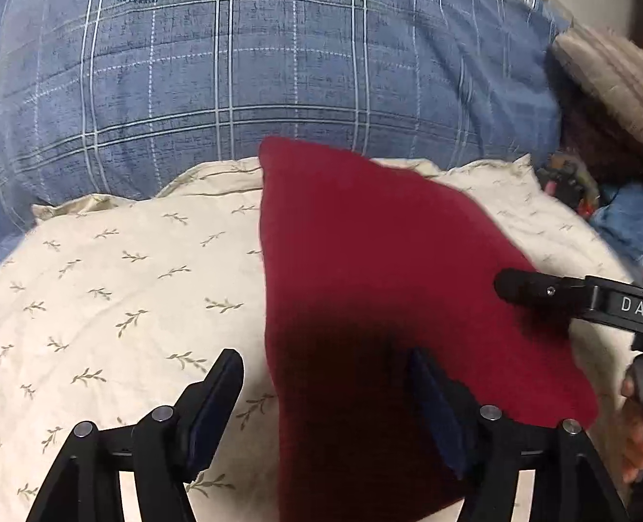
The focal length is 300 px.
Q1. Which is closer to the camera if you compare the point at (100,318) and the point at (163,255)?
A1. point at (100,318)

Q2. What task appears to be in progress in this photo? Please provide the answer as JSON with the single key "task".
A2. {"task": "handling a red cushion or cloth item with grippers"}

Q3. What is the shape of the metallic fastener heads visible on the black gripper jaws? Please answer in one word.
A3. Round

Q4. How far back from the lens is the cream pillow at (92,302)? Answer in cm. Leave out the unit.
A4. 20.4

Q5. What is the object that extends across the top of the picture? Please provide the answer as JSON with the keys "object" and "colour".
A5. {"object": "checked fabric item resembling a pillow", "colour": "blue"}

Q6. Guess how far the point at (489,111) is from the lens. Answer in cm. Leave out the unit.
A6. 40.3

